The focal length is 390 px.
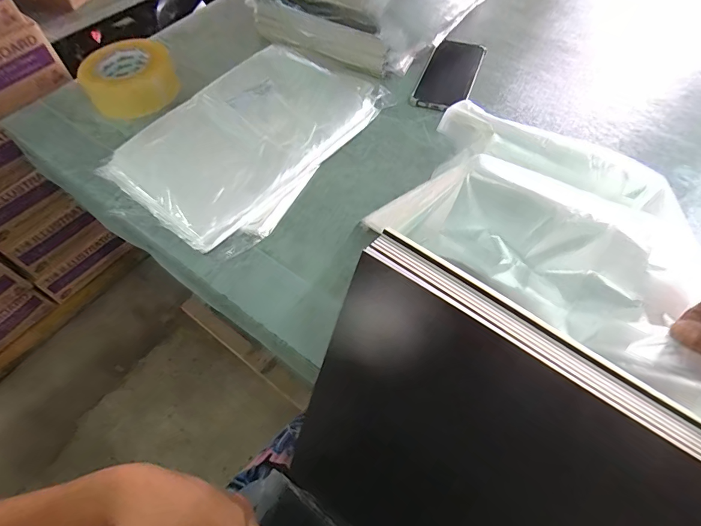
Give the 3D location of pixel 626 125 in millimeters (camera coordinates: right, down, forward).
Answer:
(395, -196, 573)

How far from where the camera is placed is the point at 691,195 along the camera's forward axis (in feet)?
1.65

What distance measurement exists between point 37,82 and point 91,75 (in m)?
0.62

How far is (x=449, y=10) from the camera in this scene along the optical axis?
57.5 centimetres

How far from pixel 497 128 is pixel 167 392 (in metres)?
1.23

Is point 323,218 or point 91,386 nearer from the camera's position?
point 323,218

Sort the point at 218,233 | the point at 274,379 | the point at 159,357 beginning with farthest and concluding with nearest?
the point at 159,357 > the point at 274,379 > the point at 218,233

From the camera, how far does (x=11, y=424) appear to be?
1.37m

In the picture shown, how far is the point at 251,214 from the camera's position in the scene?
0.47 meters

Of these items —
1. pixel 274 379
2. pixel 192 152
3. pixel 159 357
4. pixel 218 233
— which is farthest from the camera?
pixel 159 357

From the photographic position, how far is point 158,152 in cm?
52.5

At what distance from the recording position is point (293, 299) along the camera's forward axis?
0.42 m

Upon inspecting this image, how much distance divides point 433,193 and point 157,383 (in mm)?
1208

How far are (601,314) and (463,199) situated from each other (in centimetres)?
15.2

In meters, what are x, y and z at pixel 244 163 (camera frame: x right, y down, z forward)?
(-0.136, -0.127, 0.498)

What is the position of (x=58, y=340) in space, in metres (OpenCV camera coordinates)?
(-1.026, 0.270, 1.350)

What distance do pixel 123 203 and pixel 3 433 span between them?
1463 mm

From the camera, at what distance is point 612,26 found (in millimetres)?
729

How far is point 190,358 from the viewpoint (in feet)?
4.21

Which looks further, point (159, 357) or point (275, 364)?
point (159, 357)

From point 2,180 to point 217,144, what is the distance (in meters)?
0.88

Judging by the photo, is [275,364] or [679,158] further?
[275,364]

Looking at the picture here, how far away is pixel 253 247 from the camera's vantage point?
45.7 cm
